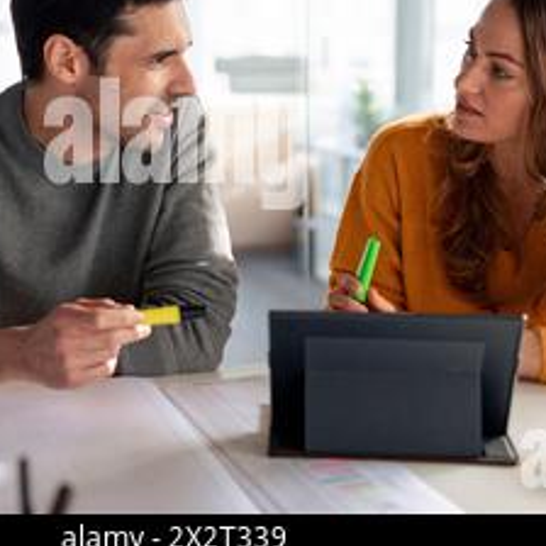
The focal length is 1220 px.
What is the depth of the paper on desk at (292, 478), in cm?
124.9
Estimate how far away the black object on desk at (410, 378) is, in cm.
129.6
